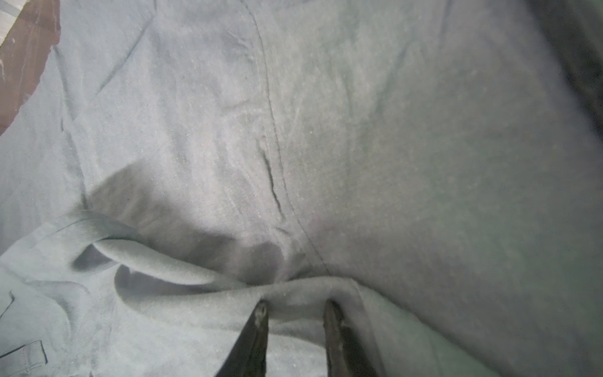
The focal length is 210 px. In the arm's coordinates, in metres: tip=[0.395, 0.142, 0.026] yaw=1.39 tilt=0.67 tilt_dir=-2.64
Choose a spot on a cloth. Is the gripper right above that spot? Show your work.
Cloth: pixel (373, 142)
Spot straight below the gripper: (292, 309)
Gap right in the image: about 0.034 m
Gap up in the image: about 0.069 m
Image right, in the arm's axes = (cos(yaw), sin(yaw)) = (cos(1.39), sin(1.39)) = (0.180, 0.984)
Image up, in the arm's axes = (-sin(yaw), cos(yaw)) = (-0.984, 0.180)
Move = gap right * image right + gap up * image up = 0.034 * (0.180, 0.984) + 0.069 * (-0.984, 0.180) = (-0.062, 0.046) m
Goal = tip + move = (0.395, 0.142) + (-0.062, 0.046) = (0.333, 0.188) m
Distance to move = sqrt((-0.062)^2 + 0.046^2) = 0.077 m
Lined up (within 0.02 m)? 0.077 >= 0.02, so no
